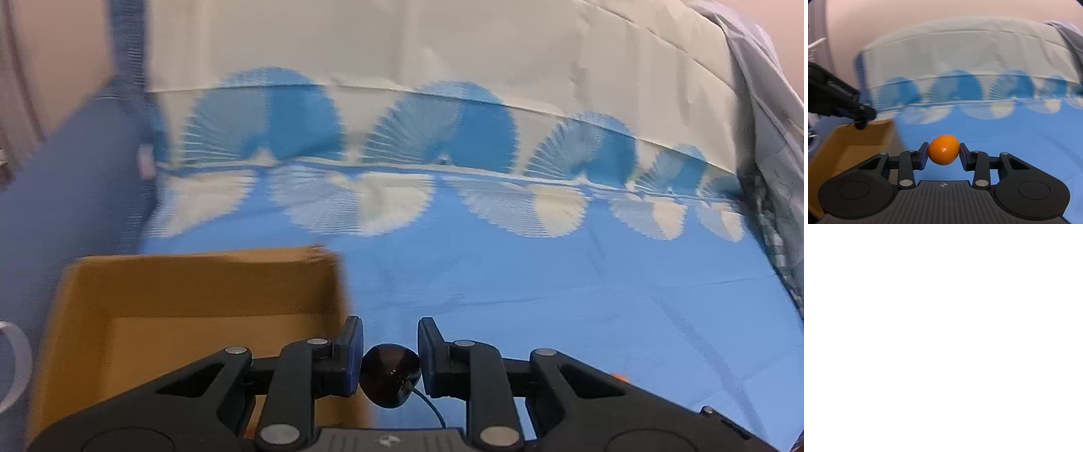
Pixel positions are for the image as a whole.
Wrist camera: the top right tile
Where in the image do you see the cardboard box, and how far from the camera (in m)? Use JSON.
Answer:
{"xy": [865, 136], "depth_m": 0.400}

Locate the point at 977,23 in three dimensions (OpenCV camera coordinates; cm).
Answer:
(15.9, -43.5, 48.3)

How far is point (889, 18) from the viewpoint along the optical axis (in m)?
0.579

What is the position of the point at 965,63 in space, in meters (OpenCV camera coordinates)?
(0.097, -0.239, 0.560)

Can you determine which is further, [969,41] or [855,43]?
[855,43]

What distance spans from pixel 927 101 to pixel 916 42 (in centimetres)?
30.0

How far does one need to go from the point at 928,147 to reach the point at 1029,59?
663mm

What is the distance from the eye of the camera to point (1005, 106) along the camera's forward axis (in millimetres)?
551

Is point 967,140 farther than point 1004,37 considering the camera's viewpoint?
No

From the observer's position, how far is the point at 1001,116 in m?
0.495

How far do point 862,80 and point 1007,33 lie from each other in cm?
82.6

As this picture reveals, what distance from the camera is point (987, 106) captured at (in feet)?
1.878

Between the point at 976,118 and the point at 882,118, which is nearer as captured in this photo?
the point at 976,118

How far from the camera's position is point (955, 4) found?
0.519 meters

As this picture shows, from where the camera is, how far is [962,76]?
58.0 centimetres

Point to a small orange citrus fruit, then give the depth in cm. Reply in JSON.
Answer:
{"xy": [943, 149], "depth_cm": 12.5}

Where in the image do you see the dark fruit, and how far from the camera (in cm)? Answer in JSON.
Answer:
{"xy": [860, 125], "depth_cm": 16.6}

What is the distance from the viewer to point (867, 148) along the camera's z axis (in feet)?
1.327

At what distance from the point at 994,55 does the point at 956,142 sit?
1.811 feet

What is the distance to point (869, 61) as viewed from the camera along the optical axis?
1.928 feet
